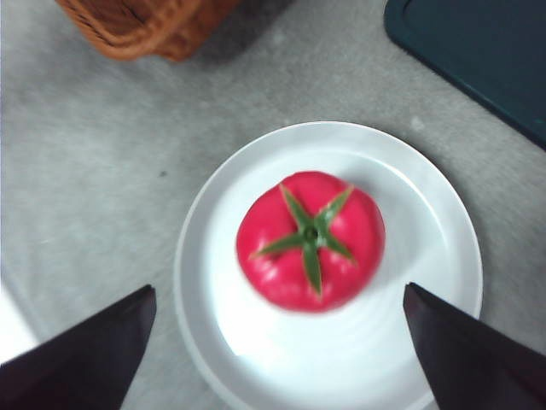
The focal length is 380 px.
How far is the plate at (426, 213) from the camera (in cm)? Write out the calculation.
True size ≈ 18.7 cm
Edge pixels: (174, 265), (481, 265)
Apparent size = 481 - 174 = 307 px
Depth = focal length × true size / apparent size = 380 × 18.7 / 307 = 23.1 cm
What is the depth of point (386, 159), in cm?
24.3
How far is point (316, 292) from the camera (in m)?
0.186
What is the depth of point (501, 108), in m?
0.233
